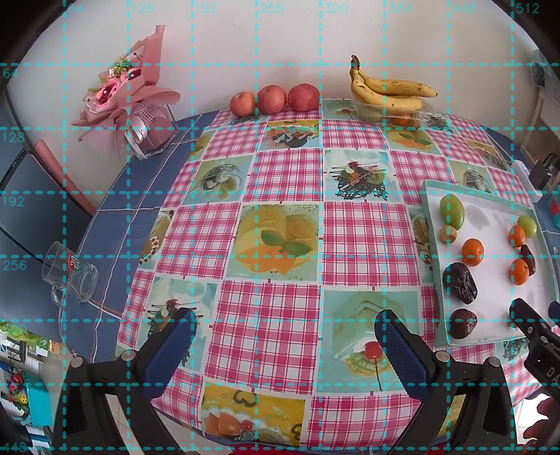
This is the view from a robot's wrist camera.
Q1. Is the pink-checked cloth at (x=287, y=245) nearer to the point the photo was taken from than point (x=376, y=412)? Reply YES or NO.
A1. NO

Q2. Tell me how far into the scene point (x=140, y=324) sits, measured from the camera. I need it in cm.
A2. From where the picture was taken, point (x=140, y=324) is about 24.7 centimetres away.

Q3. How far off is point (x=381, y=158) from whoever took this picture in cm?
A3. The camera sees point (x=381, y=158) at a depth of 32.6 centimetres.

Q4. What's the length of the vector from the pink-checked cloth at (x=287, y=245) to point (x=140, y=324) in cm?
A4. As the crow flies, the pink-checked cloth at (x=287, y=245) to point (x=140, y=324) is 24.5 centimetres.

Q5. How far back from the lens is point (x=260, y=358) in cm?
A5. Seen from the camera, point (x=260, y=358) lies at a depth of 20.9 centimetres.

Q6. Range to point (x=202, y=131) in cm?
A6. From the lens, point (x=202, y=131) is about 48.0 centimetres away.

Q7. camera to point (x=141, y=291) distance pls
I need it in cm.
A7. Measured from the camera, point (x=141, y=291) is 27.5 centimetres away.

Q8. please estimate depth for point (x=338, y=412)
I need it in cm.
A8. Looking through the camera, point (x=338, y=412) is about 16.5 centimetres away.

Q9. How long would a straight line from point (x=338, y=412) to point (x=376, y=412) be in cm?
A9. The estimated distance from point (x=376, y=412) to point (x=338, y=412) is 4.1 centimetres.

